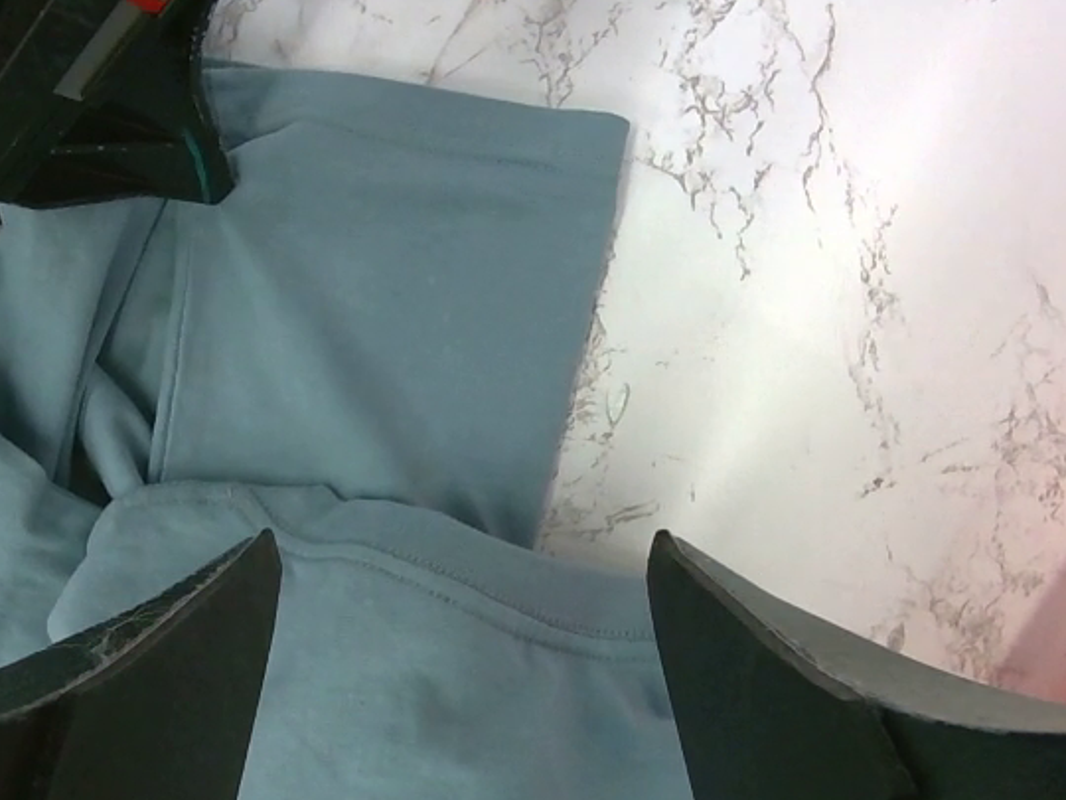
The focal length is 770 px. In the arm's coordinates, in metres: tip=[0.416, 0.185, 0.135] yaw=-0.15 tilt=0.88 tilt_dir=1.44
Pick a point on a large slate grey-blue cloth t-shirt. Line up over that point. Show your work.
Large slate grey-blue cloth t-shirt: pixel (326, 360)
Spot straight below the gripper: (470, 523)
Gap right in the picture ≈ -0.051 m
Gap up in the picture ≈ 0.054 m
Picture right, in the arm's axes = (cos(yaw), sin(yaw)) = (cos(-0.15), sin(-0.15)) = (0.989, -0.149)
Picture up, in the arm's axes = (-sin(yaw), cos(yaw)) = (0.149, 0.989)
Move = gap right * picture right + gap up * picture up = -0.051 * (0.989, -0.149) + 0.054 * (0.149, 0.989) = (-0.042, 0.061) m
New position = tip + move = (0.416, 0.185) + (-0.042, 0.061) = (0.374, 0.246) m
Distance to move = sqrt((-0.042)^2 + 0.061^2) = 0.074 m
Lined up before the move (within 0.02 m)? 0.074 >= 0.02, so no
